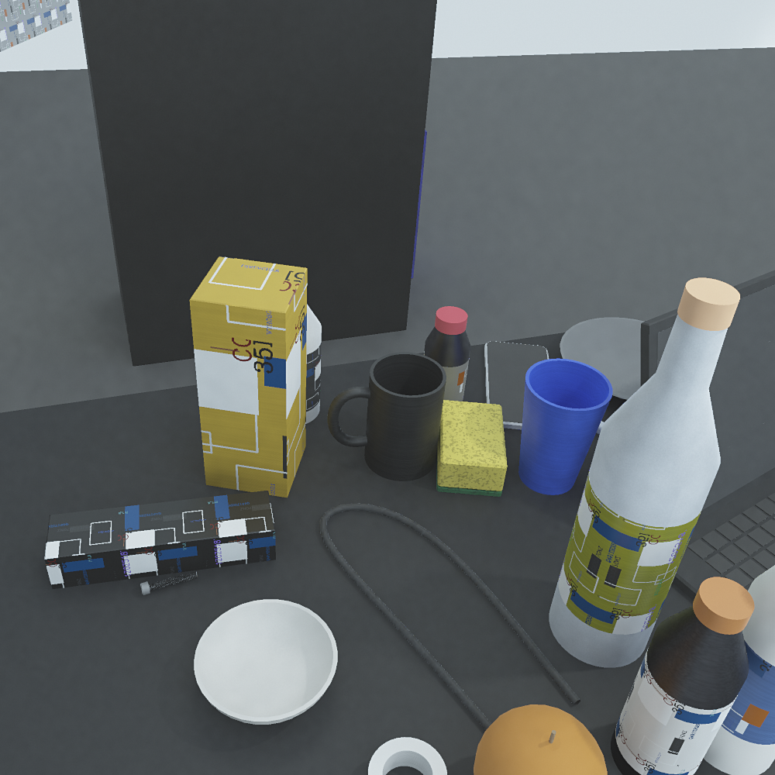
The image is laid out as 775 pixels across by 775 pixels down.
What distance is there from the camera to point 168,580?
2.142 feet

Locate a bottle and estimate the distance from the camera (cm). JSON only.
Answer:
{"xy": [685, 683], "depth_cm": 48.3}

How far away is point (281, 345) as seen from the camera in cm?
64.5

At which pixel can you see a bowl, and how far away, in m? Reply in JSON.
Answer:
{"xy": [265, 661], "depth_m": 0.605}

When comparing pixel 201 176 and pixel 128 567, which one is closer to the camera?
pixel 128 567

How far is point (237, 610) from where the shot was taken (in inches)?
23.99

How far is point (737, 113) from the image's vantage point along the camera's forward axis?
183.54 inches

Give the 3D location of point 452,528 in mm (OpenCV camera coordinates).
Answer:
(56, 122, 727)

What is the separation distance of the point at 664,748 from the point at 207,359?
424 mm

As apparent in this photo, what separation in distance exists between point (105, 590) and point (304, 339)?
0.256 metres

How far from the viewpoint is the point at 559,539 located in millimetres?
725

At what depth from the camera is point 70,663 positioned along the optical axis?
1.960 feet

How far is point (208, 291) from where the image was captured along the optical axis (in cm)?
64.3

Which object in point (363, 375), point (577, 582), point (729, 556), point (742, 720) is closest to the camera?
point (742, 720)

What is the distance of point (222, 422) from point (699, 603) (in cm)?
39.9

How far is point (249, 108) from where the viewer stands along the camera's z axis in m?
2.099

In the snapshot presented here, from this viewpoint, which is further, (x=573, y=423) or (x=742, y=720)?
(x=573, y=423)

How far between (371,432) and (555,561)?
0.195 meters

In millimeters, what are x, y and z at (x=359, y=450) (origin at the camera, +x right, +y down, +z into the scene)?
(-27, 60, 800)
